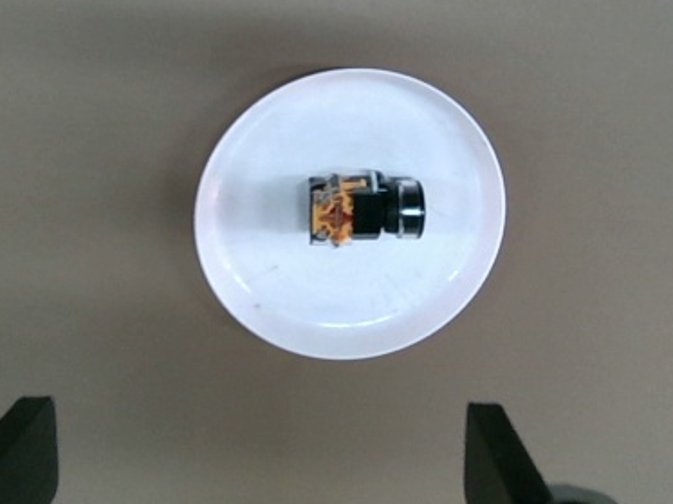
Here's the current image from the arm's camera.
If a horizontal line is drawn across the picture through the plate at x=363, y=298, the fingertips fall below it.
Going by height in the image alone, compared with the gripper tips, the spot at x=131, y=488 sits lower.
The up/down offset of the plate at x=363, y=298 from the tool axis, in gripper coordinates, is 0.058 m down.
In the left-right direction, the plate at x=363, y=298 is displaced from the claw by 0.046 m right.
